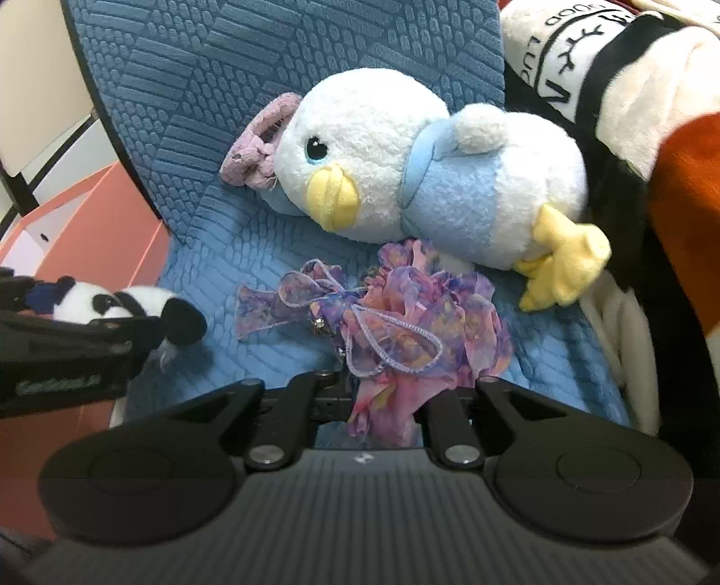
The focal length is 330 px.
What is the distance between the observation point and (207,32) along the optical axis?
180 mm

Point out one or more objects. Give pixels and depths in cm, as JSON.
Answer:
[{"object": "blue quilted seat", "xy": [203, 90], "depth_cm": 21.3}, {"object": "pink plush bow", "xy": [261, 149], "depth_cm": 23.1}]

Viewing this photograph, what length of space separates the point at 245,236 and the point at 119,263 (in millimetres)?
122

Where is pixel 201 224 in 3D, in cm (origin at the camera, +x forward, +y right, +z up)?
(29.8, -16.3, 6.0)

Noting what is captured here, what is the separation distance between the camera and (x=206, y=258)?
0.924 feet

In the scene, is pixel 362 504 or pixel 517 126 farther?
pixel 517 126

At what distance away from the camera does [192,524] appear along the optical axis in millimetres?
37

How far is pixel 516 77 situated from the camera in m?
0.223

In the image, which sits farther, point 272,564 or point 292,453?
point 292,453

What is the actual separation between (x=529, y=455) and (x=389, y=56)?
272 mm

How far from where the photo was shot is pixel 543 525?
0.037 metres

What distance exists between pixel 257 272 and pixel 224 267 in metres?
0.037

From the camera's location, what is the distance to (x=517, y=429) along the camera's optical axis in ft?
0.207

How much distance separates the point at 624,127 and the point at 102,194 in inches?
14.89

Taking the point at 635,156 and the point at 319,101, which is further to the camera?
the point at 319,101

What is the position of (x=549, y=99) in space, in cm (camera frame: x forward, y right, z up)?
(19.1, 13.4, 13.6)

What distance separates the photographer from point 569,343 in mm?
170

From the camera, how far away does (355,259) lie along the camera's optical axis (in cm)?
24.4
